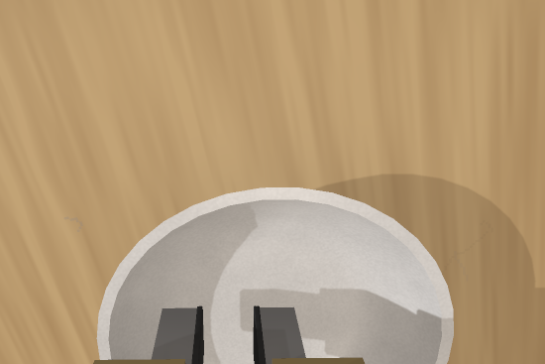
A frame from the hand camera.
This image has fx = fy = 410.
Q1. Sideways, where's the bowl at (286,262) compared to the fingertips? (Unit: m)
A1. Right by 0.016 m.

Q2. If the end effector should aim straight at the spot at pixel (357,54), what in-plane move is needed?
A: right by 0.031 m, up by 0.069 m B: right by 0.031 m, down by 0.069 m C: left by 0.031 m, down by 0.069 m D: left by 0.031 m, up by 0.069 m
A2. A

Q3. whats the distance to the spot at pixel (482,94) from the gripper fingers
A: 0.045 m B: 0.088 m
A3. B

Q4. Measured only along the gripper's pointing direction, how far away from the fingertips is the bowl at (286,262)?
A: 0.048 m B: 0.104 m C: 0.010 m D: 0.022 m
A4. C

